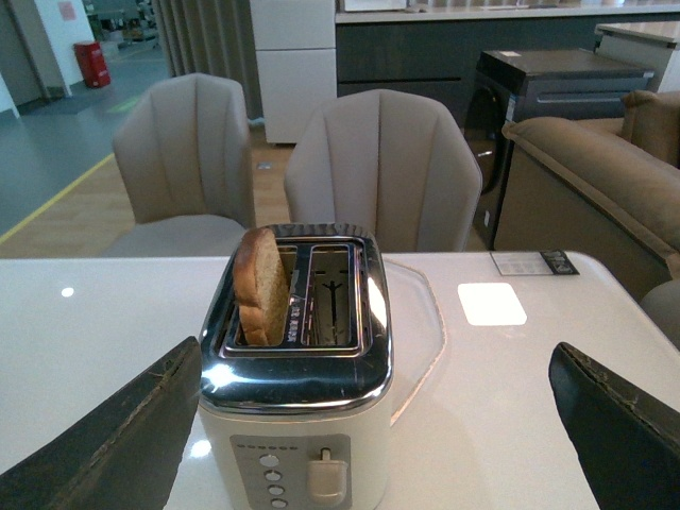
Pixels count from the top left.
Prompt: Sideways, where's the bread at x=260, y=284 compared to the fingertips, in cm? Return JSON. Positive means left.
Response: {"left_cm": 7.4}

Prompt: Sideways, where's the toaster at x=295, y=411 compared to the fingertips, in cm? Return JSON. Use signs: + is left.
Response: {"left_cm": 3.7}

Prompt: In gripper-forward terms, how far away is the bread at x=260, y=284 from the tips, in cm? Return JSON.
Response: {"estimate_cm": 21.5}

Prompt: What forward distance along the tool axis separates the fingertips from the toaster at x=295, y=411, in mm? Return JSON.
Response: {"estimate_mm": 112}

